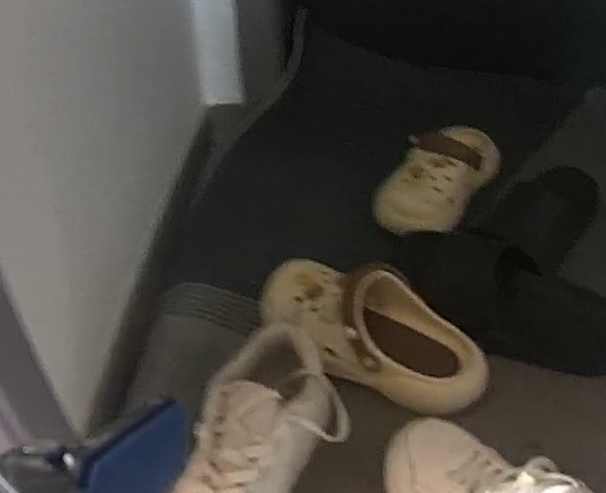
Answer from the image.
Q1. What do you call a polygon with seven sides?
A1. A heptagon

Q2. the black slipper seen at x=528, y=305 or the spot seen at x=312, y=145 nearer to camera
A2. The black slipper, it seems.

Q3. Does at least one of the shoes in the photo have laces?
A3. Yes, there is a pale shoe with laces near the bottom of the photo.

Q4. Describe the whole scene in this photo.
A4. Several pieces of footwear lie scattered on a dark floor covering beside a pale upright surface. There are cream clogs with brown straps, pale pinkish lace-up shoes and black slippers. A blue object with a shiny metallic-looking part beside it shows at the lower left.

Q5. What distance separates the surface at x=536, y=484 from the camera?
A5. About 478 mm from the camera.

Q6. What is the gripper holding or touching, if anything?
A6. Nothing that can be seen

